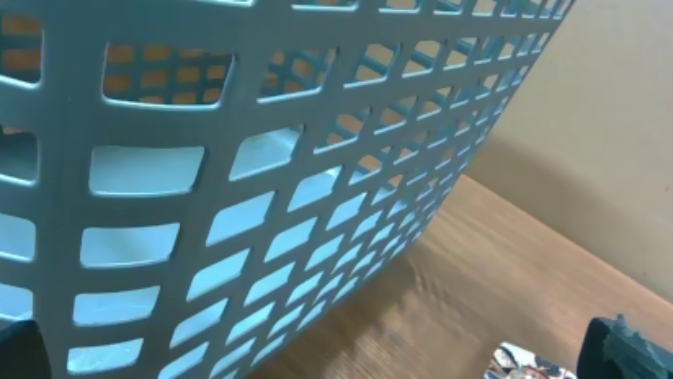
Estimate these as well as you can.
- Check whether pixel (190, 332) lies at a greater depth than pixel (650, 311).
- no
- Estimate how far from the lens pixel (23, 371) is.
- Roughly 8.8 cm from the viewpoint.
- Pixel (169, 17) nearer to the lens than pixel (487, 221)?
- yes
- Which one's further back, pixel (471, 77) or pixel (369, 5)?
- My answer is pixel (471, 77).
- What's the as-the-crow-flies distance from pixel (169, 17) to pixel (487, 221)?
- Straight line: 53.5 cm.
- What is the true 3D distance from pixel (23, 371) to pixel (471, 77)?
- Looks like 20.8 cm.
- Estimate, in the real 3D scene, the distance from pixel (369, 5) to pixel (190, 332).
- Around 11.7 cm.
